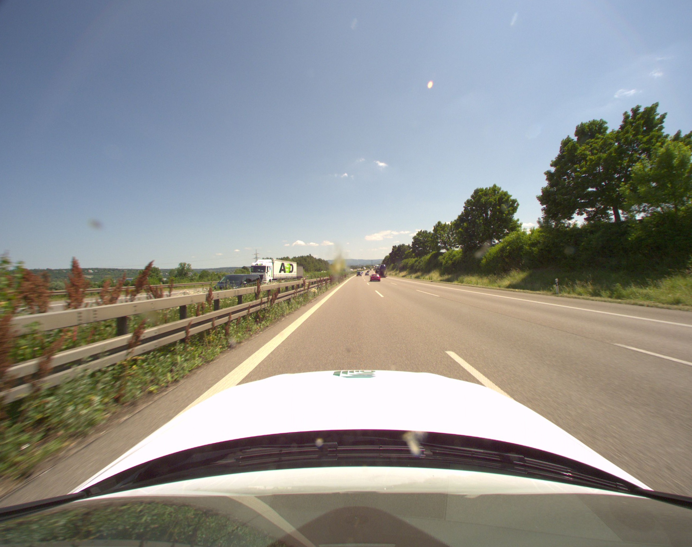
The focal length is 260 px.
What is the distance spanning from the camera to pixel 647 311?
9845mm

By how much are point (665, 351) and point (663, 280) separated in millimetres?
14700

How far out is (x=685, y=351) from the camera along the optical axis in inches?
191

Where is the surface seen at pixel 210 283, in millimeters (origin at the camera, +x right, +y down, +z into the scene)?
(-5044, 398, 9318)

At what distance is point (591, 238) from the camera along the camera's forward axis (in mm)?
21493

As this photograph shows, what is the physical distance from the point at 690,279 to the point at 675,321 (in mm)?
9457

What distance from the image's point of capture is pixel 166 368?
374 cm

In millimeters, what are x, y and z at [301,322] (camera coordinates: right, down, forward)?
(-1577, 1597, 8300)

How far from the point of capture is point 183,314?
5284 mm

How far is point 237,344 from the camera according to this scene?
565 cm

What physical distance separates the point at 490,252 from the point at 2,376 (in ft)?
132

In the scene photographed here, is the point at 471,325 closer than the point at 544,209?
Yes

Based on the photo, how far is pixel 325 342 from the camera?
584 cm

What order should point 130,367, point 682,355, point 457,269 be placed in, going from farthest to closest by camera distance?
point 457,269
point 682,355
point 130,367

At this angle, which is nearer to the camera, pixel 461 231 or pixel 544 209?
pixel 544 209

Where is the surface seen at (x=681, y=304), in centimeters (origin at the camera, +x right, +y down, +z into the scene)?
(1531, 146, 1197)

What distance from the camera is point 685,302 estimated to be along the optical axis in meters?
11.9

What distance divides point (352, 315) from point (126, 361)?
6.98m

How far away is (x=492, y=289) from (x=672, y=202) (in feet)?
38.8

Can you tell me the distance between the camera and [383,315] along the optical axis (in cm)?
940

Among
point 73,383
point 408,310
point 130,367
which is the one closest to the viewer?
point 73,383

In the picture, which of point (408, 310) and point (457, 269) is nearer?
point (408, 310)

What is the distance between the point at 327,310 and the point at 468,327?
5.54 m
